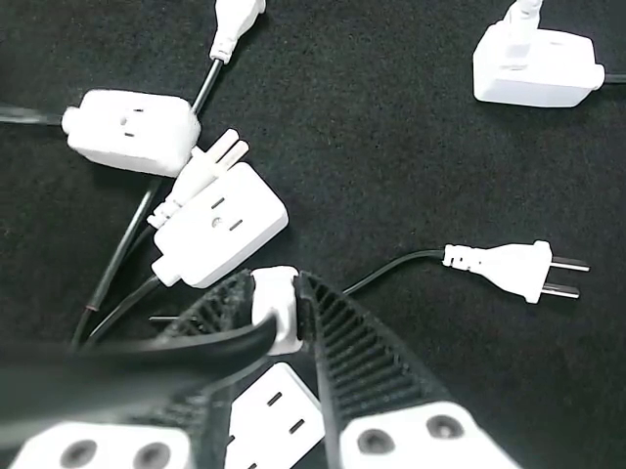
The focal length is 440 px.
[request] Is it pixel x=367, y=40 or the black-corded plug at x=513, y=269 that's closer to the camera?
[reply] The black-corded plug at x=513, y=269.
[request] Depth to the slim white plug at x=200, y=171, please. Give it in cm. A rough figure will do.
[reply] 18 cm.
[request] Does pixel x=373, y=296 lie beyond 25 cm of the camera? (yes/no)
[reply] No.
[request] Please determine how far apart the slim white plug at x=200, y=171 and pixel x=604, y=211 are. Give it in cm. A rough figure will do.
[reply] 17 cm.
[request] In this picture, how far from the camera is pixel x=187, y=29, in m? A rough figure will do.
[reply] 0.22 m.
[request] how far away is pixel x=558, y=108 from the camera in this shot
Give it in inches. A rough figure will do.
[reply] 8 in.
